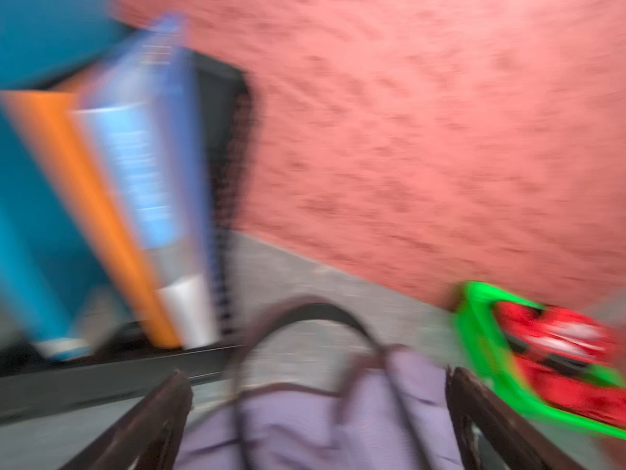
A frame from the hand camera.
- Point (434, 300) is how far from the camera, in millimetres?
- 659 mm
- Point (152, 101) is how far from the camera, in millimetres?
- 141 mm
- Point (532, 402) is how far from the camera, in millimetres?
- 435 mm
